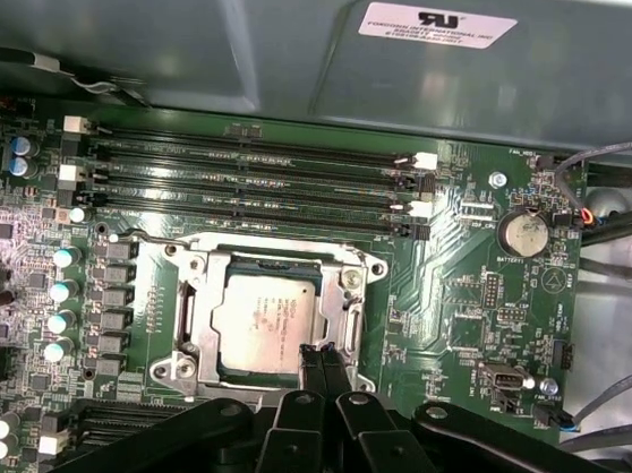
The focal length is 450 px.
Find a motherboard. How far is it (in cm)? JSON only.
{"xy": [142, 263], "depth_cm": 20.5}
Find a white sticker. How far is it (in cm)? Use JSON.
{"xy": [433, 25], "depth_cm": 9.6}
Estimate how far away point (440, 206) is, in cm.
20.9
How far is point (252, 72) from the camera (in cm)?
14.6
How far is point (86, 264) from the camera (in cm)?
20.4
